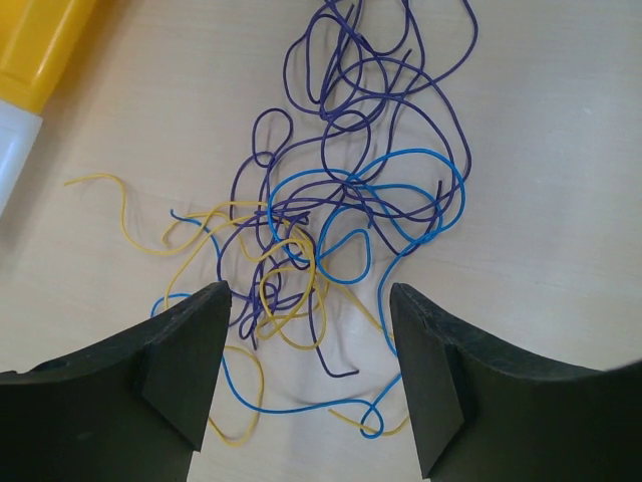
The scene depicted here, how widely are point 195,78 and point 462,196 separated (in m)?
0.189

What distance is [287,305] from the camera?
0.824ft

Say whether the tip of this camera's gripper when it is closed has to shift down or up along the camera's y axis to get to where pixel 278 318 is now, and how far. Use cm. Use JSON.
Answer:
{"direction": "down", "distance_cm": 3.0}

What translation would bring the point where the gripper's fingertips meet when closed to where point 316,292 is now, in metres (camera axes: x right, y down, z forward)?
(0.001, 0.013, 0.098)

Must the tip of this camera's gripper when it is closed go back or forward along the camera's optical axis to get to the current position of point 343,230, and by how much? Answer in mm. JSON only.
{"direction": "forward", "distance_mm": 91}

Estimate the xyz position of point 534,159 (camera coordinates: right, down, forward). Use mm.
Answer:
(115, -48, 214)

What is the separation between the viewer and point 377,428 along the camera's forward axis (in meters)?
0.241

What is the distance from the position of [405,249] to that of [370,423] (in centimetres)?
11.0

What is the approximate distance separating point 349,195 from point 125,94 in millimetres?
176

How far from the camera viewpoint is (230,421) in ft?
0.867

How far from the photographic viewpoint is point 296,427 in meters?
0.253

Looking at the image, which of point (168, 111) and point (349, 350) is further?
point (168, 111)

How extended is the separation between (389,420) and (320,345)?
61 mm

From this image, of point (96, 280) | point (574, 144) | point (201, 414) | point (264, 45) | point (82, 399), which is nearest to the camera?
point (82, 399)

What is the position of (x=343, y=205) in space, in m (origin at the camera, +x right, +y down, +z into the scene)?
(0.012, -0.025, 0.237)

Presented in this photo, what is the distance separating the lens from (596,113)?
0.676 ft

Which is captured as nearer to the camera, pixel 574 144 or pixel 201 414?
pixel 201 414

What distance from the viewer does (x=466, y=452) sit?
7.3 centimetres

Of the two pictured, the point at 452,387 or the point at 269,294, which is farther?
the point at 269,294

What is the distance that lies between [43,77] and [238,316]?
0.650 ft

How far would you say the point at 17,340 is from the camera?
1.004ft

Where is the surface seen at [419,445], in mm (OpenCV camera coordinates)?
(26, 55, 108)

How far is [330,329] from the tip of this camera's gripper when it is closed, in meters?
0.103

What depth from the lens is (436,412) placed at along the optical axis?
90 mm

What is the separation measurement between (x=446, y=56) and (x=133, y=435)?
23.2cm

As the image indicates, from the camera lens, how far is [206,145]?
26.1 centimetres

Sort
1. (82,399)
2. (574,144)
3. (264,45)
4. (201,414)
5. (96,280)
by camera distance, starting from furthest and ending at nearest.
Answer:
(96,280)
(264,45)
(574,144)
(201,414)
(82,399)
